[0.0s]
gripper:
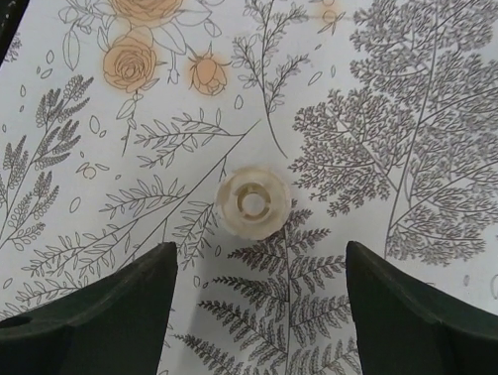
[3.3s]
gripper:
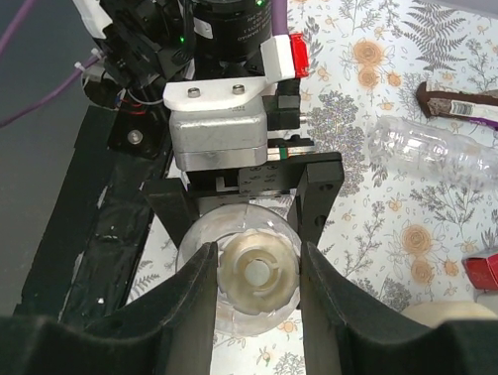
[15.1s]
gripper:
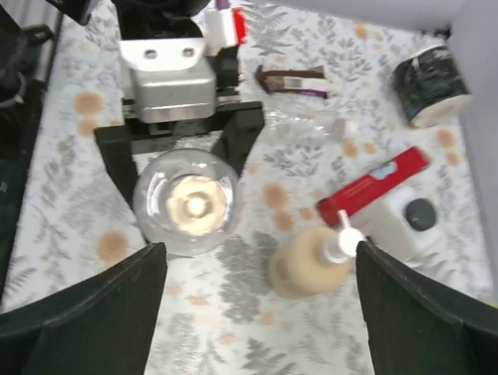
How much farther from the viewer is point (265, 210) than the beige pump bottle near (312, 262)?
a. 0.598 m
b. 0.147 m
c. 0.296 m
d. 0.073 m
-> b.
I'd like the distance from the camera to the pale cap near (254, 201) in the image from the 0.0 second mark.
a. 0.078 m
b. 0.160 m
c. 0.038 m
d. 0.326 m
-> b.
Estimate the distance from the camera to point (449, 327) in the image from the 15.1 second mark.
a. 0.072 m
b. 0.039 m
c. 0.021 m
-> a.
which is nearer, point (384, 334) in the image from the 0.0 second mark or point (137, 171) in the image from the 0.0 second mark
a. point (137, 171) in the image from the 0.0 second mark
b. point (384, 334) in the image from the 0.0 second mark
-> b.
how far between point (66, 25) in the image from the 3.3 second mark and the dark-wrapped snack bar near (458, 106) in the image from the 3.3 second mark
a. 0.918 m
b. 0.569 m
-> b.
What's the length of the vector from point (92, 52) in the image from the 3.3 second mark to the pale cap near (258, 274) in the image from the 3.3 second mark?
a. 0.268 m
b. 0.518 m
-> b.
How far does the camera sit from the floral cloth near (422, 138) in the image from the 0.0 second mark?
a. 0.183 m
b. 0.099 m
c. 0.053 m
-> a.
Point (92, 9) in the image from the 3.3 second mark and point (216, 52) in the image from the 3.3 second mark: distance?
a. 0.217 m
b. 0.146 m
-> a.
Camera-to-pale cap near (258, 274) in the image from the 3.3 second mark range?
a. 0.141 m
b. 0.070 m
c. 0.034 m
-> a.
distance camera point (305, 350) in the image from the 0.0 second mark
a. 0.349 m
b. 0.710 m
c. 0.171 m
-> c.
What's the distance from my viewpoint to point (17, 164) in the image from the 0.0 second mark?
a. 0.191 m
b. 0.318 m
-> a.
